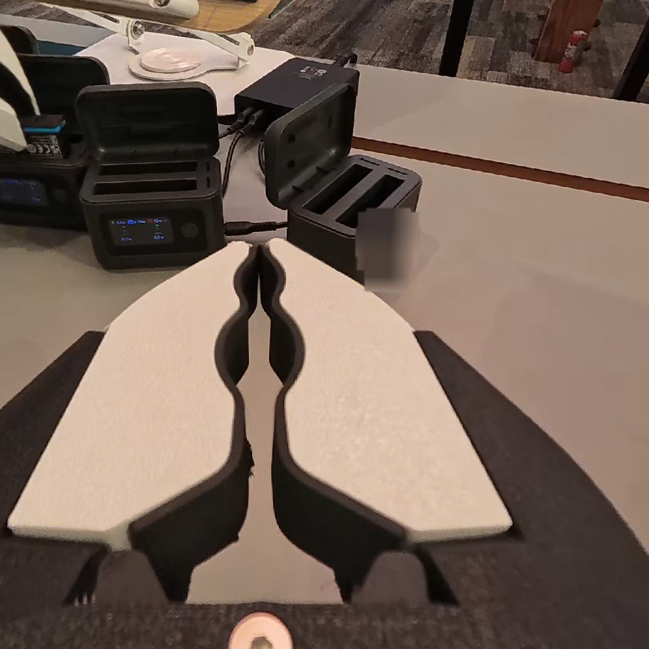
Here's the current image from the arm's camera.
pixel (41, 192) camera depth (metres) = 0.295
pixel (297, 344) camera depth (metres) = 0.094
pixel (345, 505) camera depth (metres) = 0.069
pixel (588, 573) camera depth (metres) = 0.066
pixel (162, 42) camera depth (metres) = 0.536
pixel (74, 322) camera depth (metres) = 0.264
